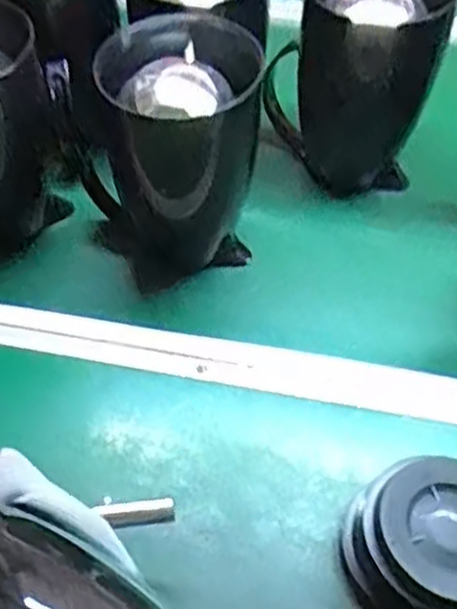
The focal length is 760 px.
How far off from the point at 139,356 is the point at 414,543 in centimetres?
28.3

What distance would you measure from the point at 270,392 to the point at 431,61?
339 mm

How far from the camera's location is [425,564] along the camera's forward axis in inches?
20.12

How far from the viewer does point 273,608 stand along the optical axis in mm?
523

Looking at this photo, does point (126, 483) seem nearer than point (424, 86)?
Yes

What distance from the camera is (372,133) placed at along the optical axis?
0.81 metres

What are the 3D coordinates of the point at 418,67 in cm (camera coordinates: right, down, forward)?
(17.3, -21.1, 77.9)

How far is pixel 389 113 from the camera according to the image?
798 mm

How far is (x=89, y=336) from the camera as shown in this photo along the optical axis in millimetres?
679

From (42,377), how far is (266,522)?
9.43 inches

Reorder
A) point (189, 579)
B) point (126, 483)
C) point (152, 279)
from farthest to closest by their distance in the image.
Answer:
1. point (152, 279)
2. point (126, 483)
3. point (189, 579)

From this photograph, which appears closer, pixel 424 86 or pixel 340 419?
pixel 340 419

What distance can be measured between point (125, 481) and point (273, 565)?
0.14 meters

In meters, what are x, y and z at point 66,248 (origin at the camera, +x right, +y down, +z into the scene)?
(-0.156, -0.051, 0.746)

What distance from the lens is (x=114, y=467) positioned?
0.60 m

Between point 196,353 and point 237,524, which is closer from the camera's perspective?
point 237,524

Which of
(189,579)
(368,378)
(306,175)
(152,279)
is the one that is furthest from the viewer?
(306,175)

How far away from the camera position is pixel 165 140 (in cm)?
64.6

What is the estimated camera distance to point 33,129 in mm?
732

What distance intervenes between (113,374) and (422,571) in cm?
30.8

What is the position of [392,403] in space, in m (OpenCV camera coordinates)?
(0.138, 0.087, 0.655)

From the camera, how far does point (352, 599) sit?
0.53 metres

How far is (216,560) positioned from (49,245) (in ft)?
1.18
